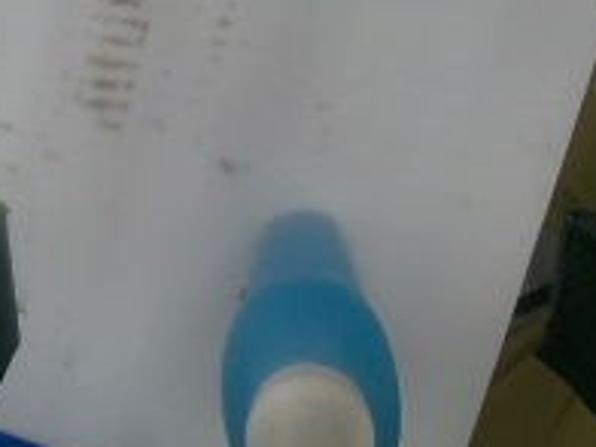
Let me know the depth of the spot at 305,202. About 35.2 cm
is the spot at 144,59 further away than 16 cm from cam Yes
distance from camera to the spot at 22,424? About 36.9 cm
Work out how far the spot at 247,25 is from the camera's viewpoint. About 33.9 cm
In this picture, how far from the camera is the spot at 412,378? About 36.5 cm
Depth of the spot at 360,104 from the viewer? About 34.5 cm
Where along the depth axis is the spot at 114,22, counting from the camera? About 33.8 cm
